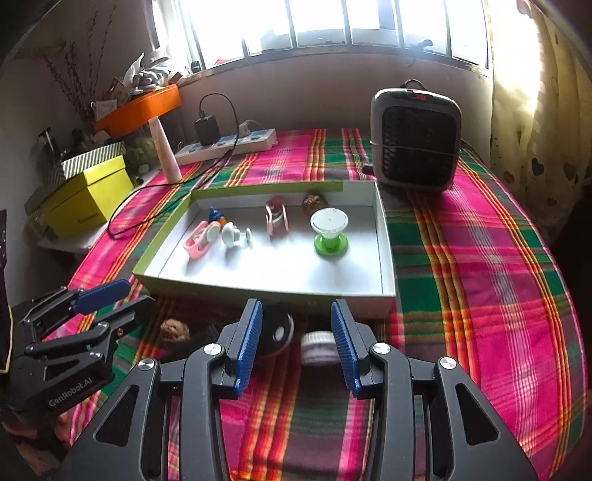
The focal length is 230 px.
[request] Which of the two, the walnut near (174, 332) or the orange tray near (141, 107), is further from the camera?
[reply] the orange tray
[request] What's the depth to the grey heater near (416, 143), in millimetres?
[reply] approximately 219 mm
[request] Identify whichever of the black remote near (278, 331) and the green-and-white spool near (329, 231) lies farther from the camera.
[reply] the green-and-white spool
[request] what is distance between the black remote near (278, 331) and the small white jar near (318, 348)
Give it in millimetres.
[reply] approximately 30 mm
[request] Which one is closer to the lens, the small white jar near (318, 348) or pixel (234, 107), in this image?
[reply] the small white jar near (318, 348)
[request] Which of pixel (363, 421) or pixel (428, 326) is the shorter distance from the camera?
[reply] pixel (363, 421)
